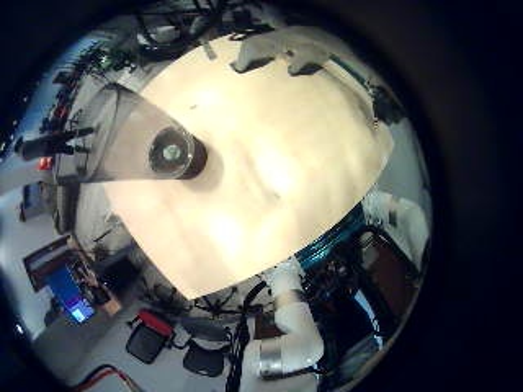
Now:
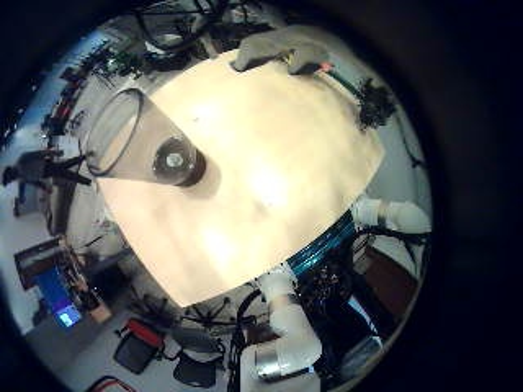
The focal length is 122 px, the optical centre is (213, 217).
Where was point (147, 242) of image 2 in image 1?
[153, 236]
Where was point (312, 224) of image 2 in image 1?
[322, 217]
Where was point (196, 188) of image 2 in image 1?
[198, 181]
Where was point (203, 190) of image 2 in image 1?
[205, 182]
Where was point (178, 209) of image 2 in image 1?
[182, 203]
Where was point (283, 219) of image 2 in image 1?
[291, 211]
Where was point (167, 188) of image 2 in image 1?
[168, 181]
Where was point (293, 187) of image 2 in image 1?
[301, 177]
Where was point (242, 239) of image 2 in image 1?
[248, 232]
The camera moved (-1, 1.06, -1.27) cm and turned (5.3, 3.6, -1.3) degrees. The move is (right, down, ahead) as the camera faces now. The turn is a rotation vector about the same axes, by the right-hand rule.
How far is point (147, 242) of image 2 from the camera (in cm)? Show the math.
Match in image 1: (153, 236)
Lens distortion: small
With the camera's turn undone = (153, 236) rotated by (-5.3, -3.6, 1.3) degrees = (141, 247)
Shift in x = 141 - 147 = -6 px, too small to triangulate
Depth ≈ 40.6 cm
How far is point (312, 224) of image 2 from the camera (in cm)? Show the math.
Match in image 1: (322, 217)
Lens distortion: too large to triangulate
Depth ≈ 29.5 cm
